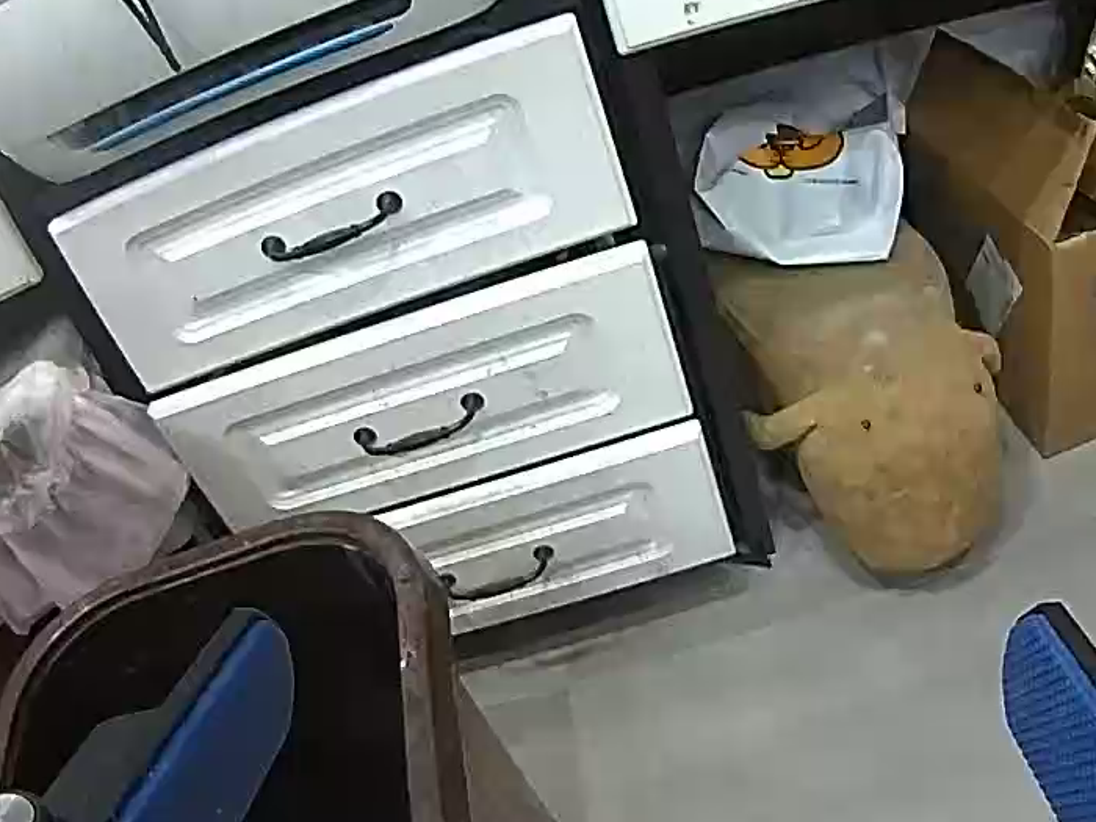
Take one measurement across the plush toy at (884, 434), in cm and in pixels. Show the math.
Physical size ≈ 30.2 cm
Edge pixels: (843, 265), (919, 572)
Size in the image = √((919 − 843)² + (572 − 265)²) = 316 px
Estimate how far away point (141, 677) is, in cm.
38.7
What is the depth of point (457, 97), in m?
0.640
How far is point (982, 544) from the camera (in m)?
0.931
